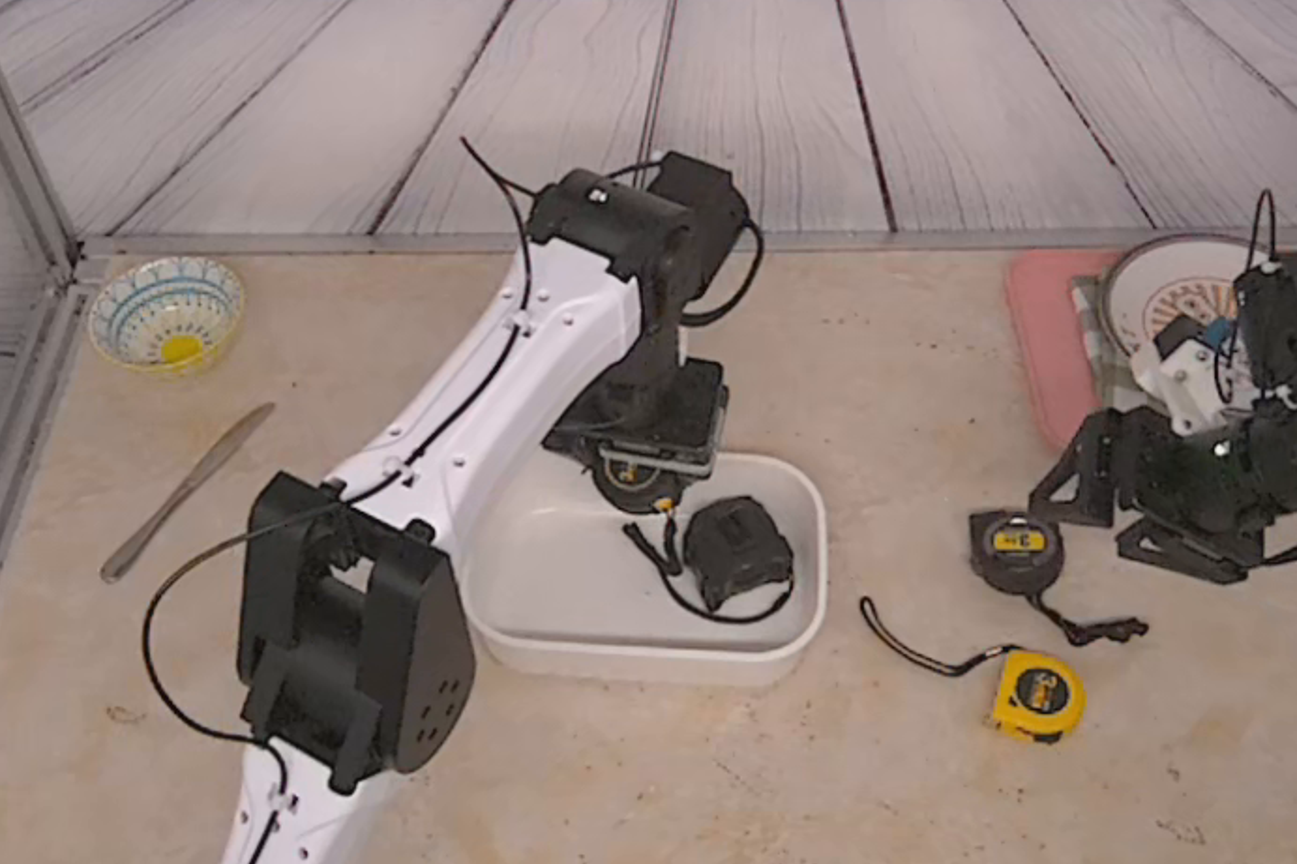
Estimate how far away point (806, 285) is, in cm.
121.7
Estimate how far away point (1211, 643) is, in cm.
98.9
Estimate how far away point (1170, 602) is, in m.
1.006
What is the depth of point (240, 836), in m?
0.641
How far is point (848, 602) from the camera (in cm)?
100.9
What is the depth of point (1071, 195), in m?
1.245
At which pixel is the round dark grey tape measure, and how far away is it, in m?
(1018, 553), 0.993 m
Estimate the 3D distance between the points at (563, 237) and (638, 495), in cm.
27.3
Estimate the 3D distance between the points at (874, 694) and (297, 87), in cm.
65.9
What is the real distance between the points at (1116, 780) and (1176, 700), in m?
0.076
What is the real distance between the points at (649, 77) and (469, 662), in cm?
62.6
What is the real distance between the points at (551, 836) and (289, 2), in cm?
65.1
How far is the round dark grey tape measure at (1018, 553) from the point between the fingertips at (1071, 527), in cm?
11.4
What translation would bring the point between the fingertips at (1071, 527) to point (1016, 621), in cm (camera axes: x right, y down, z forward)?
-0.6, 8.0, 11.0
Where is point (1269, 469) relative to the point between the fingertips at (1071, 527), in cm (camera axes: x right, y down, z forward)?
5.9, -4.9, -14.8
